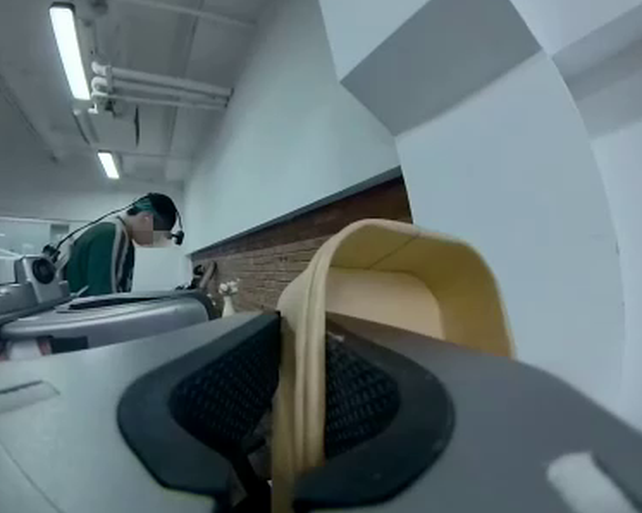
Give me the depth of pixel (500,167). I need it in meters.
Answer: About 0.440 meters.
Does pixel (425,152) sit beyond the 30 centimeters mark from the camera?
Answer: Yes.
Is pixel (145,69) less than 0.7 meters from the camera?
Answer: No.
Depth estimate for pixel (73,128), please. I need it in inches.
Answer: About 92.5 inches.
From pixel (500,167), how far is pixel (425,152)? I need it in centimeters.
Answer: About 18.2 centimeters.
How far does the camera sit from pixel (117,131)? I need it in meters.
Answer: About 2.516 meters.
